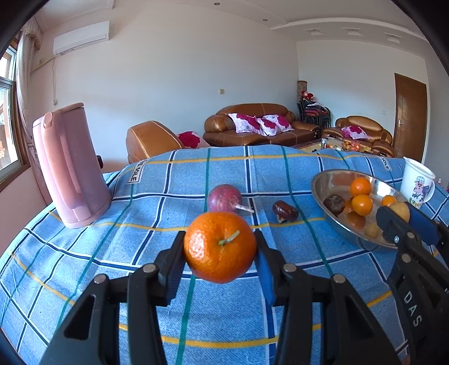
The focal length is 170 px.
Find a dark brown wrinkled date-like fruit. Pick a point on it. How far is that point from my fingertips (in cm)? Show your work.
Where the fingertips would meet: pixel (219, 236), depth: about 13.1 cm
Dark brown wrinkled date-like fruit: pixel (285, 211), depth: about 22.5 cm
Ahead = object depth - fingertip depth = 22.5 - 13.1 = 9.4 cm
Right of the fingertips: about 9.2 cm
Down from the fingertips: about -0.8 cm
Straight-line distance = sqrt(ahead^2 + right^2 + down^2) = sqrt(9.4^2 + 9.2^2 + (-0.8)^2) = 13.2 cm
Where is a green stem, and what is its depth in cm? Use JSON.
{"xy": [231, 237], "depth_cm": 9.0}
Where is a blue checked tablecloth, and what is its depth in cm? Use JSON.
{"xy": [139, 252], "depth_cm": 20.4}
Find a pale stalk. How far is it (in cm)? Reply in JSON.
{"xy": [242, 207], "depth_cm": 24.0}
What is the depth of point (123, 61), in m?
1.523
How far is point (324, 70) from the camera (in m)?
2.787
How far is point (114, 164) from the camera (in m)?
2.025
